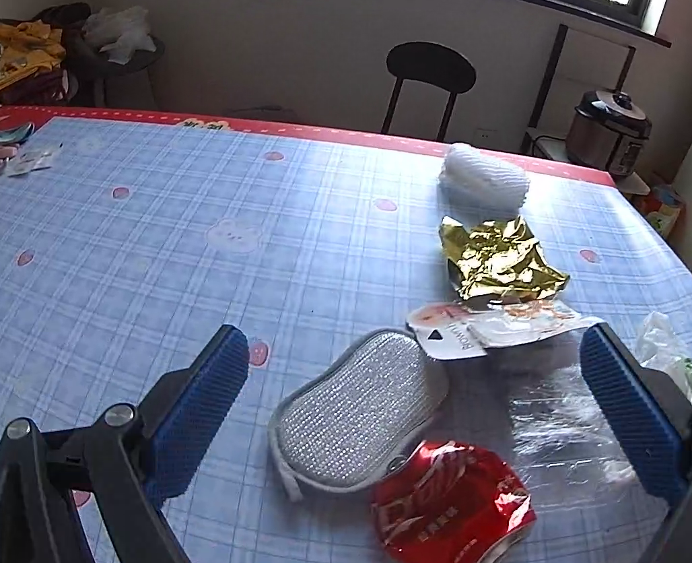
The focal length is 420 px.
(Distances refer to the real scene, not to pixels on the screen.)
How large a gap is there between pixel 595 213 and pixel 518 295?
0.836 ft

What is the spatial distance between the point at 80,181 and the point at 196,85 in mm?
945

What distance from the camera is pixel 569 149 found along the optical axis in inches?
47.63

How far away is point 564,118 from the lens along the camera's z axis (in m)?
1.366

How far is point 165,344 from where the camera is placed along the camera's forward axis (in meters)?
0.348

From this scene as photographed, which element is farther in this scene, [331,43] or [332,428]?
[331,43]

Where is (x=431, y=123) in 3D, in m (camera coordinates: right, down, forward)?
(0.305, -0.576, 1.418)

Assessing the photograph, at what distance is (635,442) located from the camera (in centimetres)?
7.3

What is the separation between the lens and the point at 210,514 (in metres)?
0.255

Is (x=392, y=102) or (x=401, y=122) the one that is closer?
(x=392, y=102)

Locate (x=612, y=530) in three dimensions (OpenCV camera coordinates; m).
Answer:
(0.195, 0.213, 0.237)

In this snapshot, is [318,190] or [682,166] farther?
[682,166]

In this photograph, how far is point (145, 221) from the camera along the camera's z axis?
452mm

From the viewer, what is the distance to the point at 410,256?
445 millimetres

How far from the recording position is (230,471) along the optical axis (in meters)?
0.280

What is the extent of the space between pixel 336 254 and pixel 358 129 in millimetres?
1104

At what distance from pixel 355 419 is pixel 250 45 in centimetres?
126.1

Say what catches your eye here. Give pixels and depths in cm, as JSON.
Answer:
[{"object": "bench", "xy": [145, 241], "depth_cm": 43.2}]
